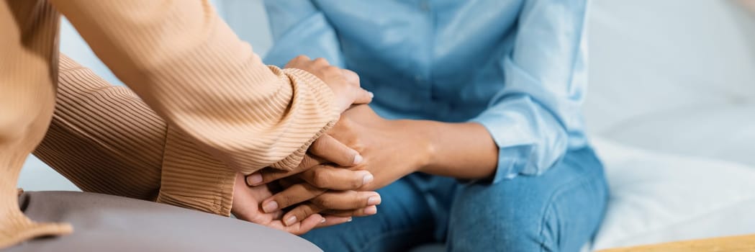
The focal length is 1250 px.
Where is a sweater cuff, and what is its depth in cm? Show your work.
Location: (320, 99)
Edge pixels: (297, 165), (314, 75)
Size in pixels = sqrt((314 - 297)^2 + (165 - 75)^2) = 92 px
Real size: about 9.6 cm
Depth = focal length * real size / size in pixels = 1250 * 9.6 / 92 = 130.4 cm
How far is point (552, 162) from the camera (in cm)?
157.2
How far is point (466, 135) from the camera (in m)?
1.477
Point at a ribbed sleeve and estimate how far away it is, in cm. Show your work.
Location: (127, 147)
Edge pixels: (57, 107), (230, 204)
Size in pixels = sqrt((230 - 57)^2 + (204 - 107)^2) = 198 px
Real size: about 20.5 cm
Depth = focal length * real size / size in pixels = 1250 * 20.5 / 198 = 129.4 cm
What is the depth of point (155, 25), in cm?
110.7
